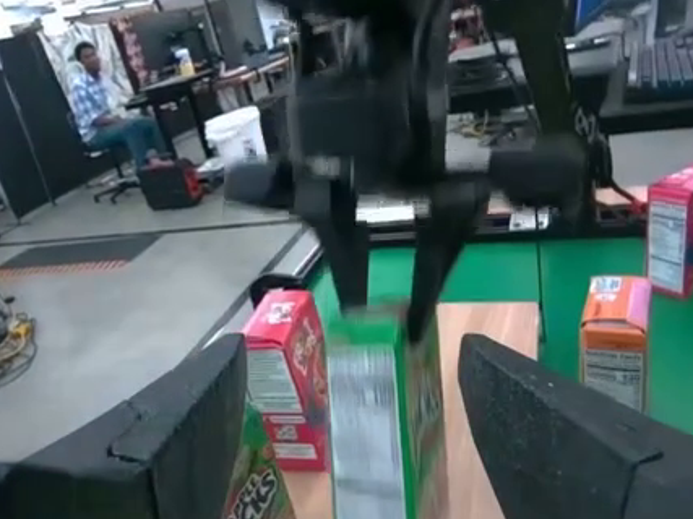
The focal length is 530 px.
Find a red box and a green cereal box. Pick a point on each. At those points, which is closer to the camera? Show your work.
Red box: pixel (281, 330), depth ≈ 36.8 cm
Green cereal box: pixel (383, 370), depth ≈ 24.8 cm
Comparison: 24.8 < 36.8
Answer: green cereal box
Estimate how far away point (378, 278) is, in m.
0.75
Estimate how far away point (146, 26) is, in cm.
425.0
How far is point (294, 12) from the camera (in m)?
0.24
